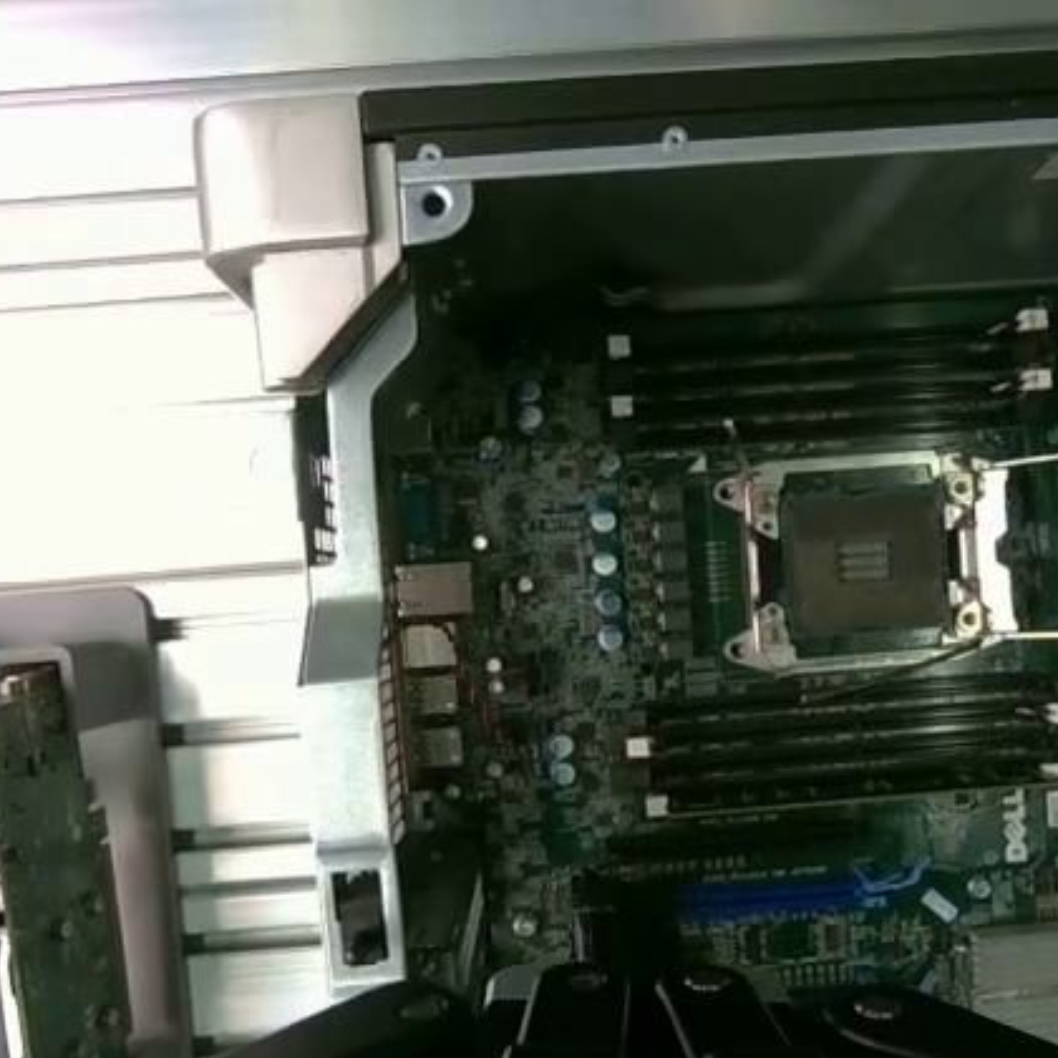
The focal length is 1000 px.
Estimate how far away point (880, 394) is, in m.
0.351
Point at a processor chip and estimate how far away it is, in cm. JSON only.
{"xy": [865, 552], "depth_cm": 35.1}
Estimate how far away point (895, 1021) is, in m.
0.101
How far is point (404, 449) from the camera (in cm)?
32.2
